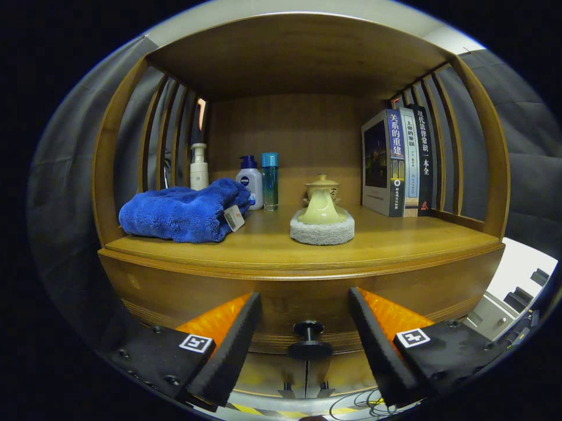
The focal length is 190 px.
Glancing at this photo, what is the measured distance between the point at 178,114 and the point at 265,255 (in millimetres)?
396

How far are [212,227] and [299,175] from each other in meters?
0.341

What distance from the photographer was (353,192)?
0.488m

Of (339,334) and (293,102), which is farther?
(293,102)

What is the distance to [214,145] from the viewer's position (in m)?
0.494

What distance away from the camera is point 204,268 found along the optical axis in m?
0.156

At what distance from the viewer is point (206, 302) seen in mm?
150

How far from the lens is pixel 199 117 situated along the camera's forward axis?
0.433m

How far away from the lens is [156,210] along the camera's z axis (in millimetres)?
197

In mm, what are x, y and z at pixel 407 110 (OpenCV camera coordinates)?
(241, -235, 269)

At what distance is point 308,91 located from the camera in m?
0.438

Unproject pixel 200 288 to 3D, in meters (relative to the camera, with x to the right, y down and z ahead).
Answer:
(-0.075, 0.079, 0.150)

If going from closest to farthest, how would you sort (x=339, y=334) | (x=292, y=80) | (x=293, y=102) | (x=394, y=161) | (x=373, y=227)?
1. (x=339, y=334)
2. (x=373, y=227)
3. (x=394, y=161)
4. (x=292, y=80)
5. (x=293, y=102)

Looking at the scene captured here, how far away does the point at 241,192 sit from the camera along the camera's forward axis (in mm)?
322

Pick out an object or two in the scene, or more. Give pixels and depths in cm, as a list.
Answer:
- drawer (304, 304): 14.0 cm
- countertop (392, 242): 18.4 cm

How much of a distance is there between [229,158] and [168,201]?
0.323 meters

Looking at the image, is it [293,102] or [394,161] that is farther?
[293,102]

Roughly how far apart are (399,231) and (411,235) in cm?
2.3
